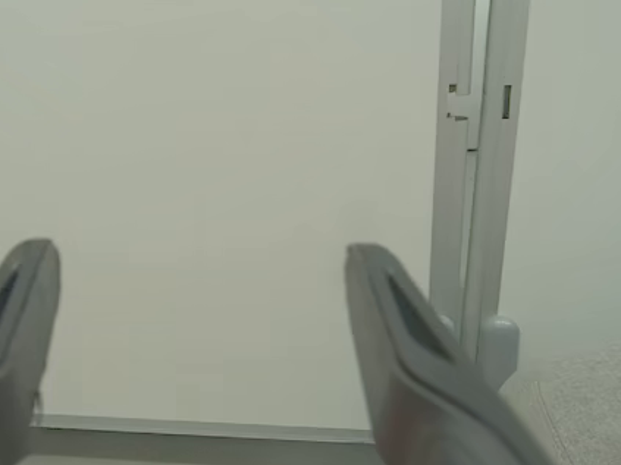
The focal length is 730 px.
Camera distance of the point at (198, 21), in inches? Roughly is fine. 30 inches
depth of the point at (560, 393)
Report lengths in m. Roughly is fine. 0.54 metres
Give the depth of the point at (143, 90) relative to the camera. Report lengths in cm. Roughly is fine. 78 centimetres
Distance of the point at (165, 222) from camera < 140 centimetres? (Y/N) Y
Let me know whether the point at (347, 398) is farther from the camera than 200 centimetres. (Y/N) N
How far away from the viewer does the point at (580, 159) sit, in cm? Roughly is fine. 81 centimetres
